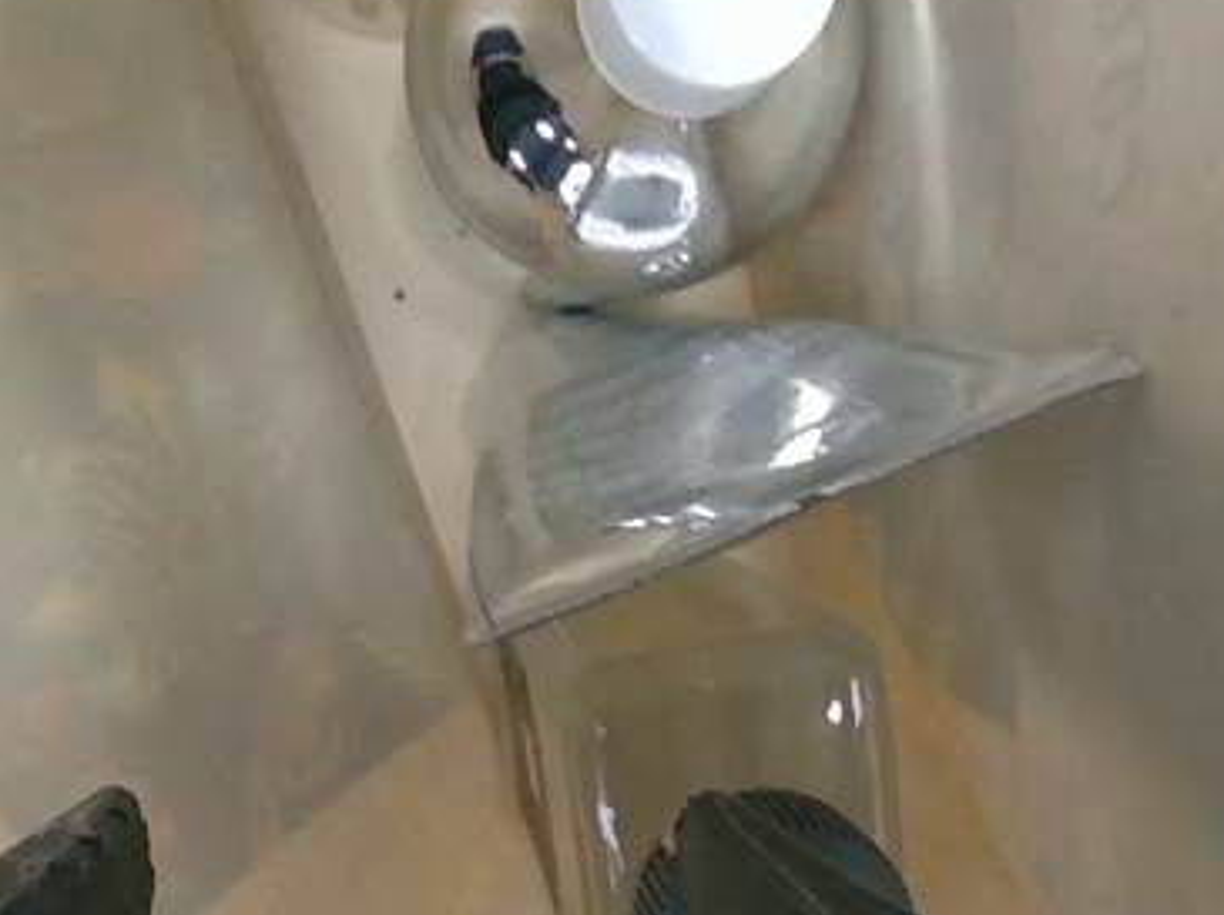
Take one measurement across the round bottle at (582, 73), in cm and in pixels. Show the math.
True span ≈ 7.0 cm
Opposite edges: (407, 73), (860, 73)
Span in pixels = 860 - 407 = 453 px
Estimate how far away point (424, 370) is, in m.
0.32
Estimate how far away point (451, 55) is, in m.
0.20
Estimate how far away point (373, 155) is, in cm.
31.1
